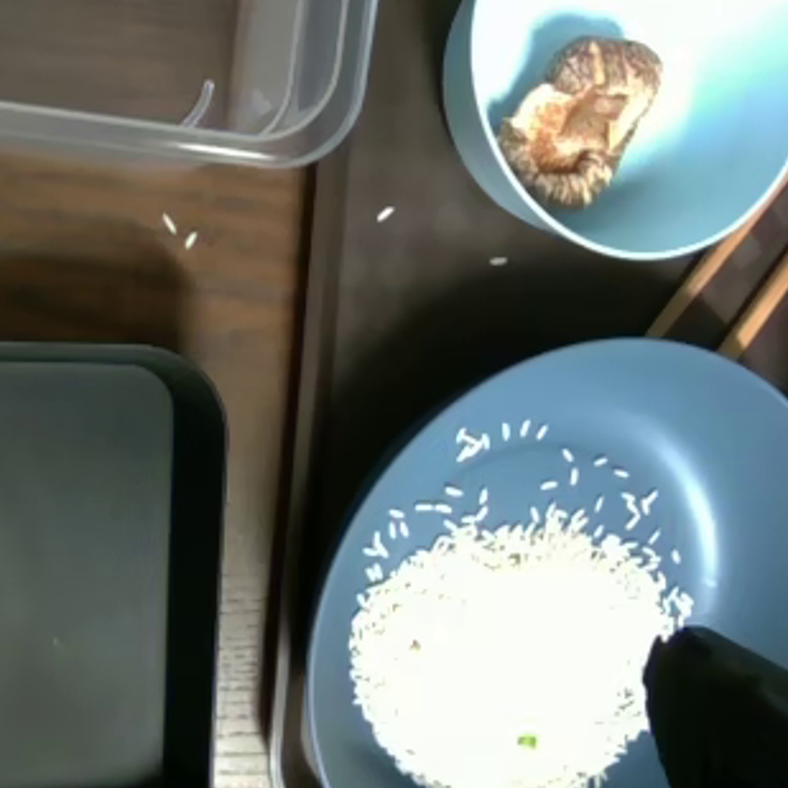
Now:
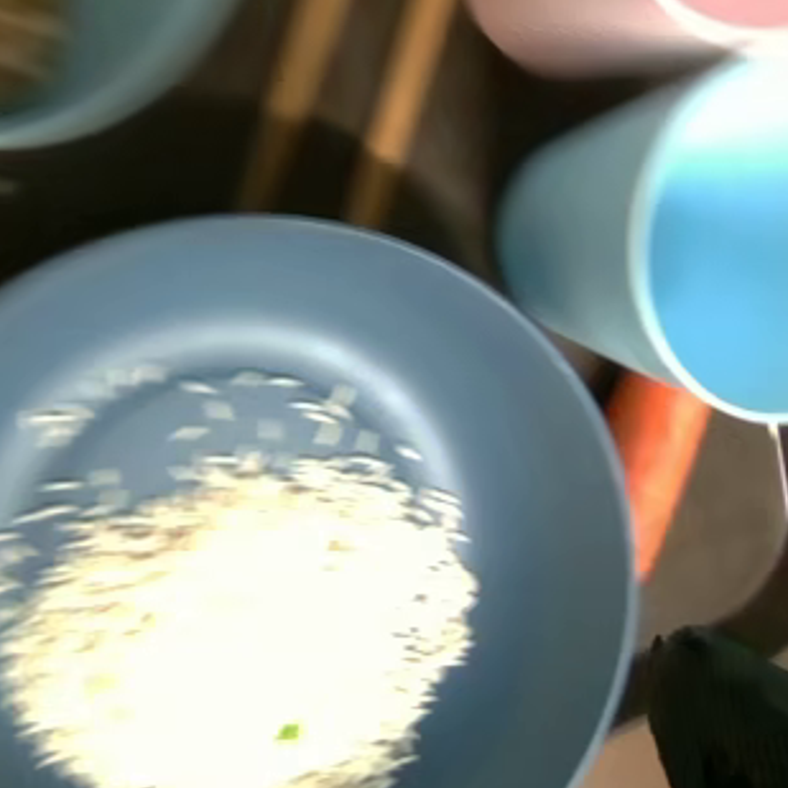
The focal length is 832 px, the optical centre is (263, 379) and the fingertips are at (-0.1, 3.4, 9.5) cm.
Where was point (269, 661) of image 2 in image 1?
[531, 679]
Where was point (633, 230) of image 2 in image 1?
out of view
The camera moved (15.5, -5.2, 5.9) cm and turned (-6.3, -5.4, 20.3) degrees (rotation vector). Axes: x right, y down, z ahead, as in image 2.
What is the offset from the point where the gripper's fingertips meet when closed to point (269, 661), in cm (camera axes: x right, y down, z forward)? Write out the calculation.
Match in image 1: (531, 679)
Lens distortion: small
Corrected for the turn = (531, 679) rotated by (6.3, 5.4, -20.3) degrees = (685, 466)
Shift in x = 685 − 269 = 416 px
Pixels from centre = 685 − 263 = 422 px
Depth = (focal length × move right − pixels from centre × move ahead) / shift = (832 × 15.5 − 422 × 5.9) / 416 = (12896 − 2489.8) / 416 = 10406.2 / 416 = 25.0 cm
Right of the camera = (x − centre x) × depth / focal length = (269 − 263) × 25.0 / 832 = 0.2 cm
Down from the camera = (y − centre y) × depth / focal length = (661 − 379) × 25.0 / 832 = 8.5 cm
Offset = (right, down, depth) − fingertips = (0.2, 8.5, 25.0) − (-0.1, 3.4, 9.5) = (0.3, 5.1, 15.5) cm
Would the fingertips close on that exact spot? no
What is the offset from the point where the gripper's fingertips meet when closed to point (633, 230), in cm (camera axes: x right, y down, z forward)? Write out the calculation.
Match in image 1: out of view, so can't triangulate
Depth ≈ 16.4 cm
Right of the camera = (x − centre x) × depth / focal length = (633 − 263) × 16.4 / 832 = 7.3 cm
Down from the camera = (y − centre y) × depth / focal length = (230 − 379) × 16.4 / 832 = -2.9 cm
Offset = (right, down, depth) − fingertips = (7.3, -2.9, 16.4) − (-0.1, 3.4, 9.5) = (7.4, -6.3, 6.9) cm
Would the fingertips close on that exact spot? no
